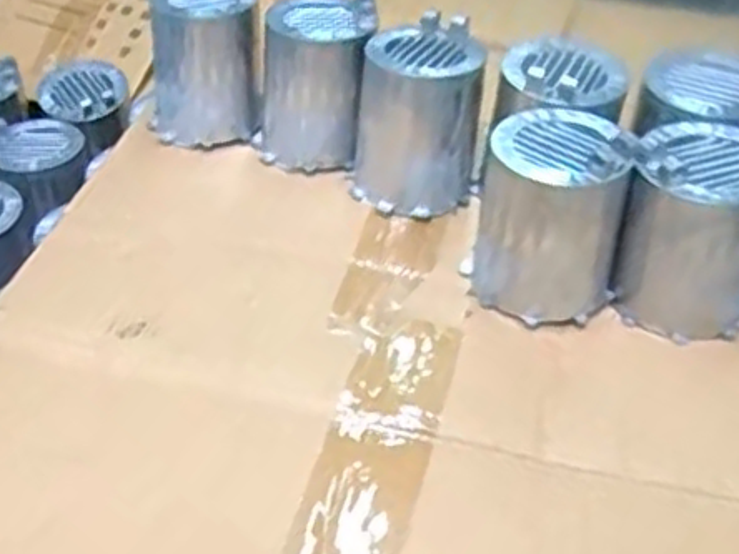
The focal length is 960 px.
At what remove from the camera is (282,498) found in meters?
0.529

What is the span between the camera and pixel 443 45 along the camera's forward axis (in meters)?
0.705

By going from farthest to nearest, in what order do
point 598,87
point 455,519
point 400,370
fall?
point 598,87 > point 400,370 > point 455,519

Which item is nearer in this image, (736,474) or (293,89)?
(736,474)

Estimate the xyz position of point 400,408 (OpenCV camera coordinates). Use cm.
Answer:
(1.8, 7.9, 58.1)

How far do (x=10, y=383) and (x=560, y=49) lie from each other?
0.445 meters

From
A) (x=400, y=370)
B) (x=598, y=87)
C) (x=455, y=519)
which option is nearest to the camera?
(x=455, y=519)

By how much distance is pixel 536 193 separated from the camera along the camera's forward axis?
604 mm

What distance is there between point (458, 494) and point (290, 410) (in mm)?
110

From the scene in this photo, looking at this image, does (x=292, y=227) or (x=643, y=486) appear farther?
(x=292, y=227)

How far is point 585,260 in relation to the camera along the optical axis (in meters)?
0.631

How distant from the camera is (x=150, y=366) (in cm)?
59.7

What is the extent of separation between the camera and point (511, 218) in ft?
2.038

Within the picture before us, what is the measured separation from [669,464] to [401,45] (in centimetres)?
33.9

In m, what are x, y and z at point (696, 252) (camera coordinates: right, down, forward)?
(0.198, -0.016, 0.612)

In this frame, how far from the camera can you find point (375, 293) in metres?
0.661

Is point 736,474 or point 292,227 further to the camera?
point 292,227

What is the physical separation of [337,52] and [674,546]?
0.404 m

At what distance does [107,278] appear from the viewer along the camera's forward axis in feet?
2.124

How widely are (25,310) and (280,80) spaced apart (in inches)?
10.56

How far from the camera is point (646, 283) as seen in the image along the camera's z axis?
2.140 feet

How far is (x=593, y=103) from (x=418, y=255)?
0.516 feet

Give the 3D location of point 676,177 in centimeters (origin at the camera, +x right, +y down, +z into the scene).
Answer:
(18.1, -6.0, 59.4)
